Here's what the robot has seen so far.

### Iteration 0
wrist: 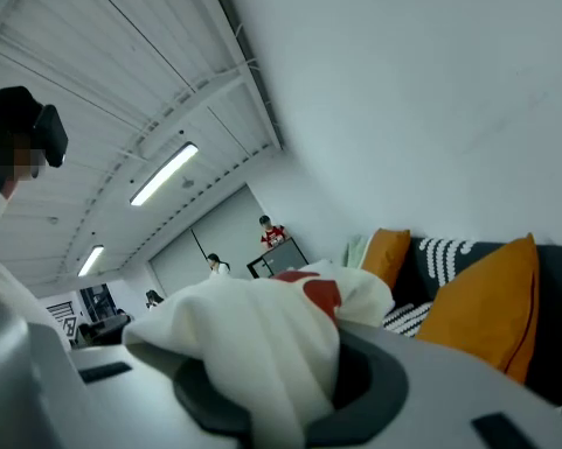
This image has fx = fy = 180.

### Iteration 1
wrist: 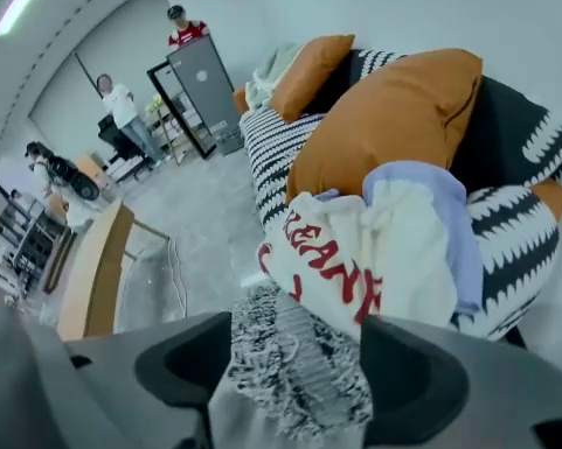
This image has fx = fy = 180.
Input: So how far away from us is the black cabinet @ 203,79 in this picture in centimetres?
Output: Looks like 96 centimetres.
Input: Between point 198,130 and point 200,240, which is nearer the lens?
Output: Closer: point 200,240
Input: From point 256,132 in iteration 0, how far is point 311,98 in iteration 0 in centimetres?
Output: I get 163 centimetres.
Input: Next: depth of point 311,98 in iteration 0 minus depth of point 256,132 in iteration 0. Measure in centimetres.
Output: About -144 centimetres.
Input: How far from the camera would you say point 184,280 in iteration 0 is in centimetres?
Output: Looks like 314 centimetres.
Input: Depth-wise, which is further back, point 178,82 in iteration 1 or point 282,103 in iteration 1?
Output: Point 178,82 in iteration 1, by depth.
